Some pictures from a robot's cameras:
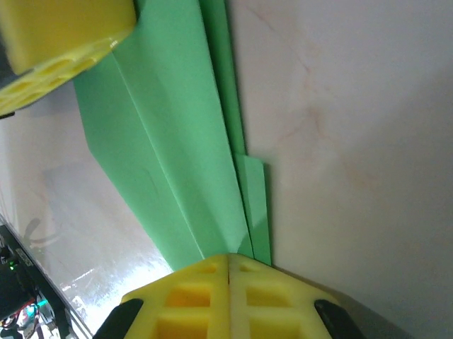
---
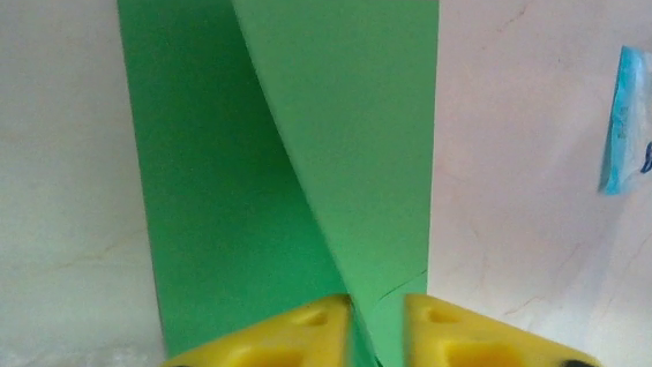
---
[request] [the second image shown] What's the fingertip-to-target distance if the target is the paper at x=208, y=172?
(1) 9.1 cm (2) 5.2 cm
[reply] (2)
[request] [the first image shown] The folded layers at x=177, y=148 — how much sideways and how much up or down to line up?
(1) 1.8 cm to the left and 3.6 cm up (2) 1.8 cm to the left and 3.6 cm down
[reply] (1)
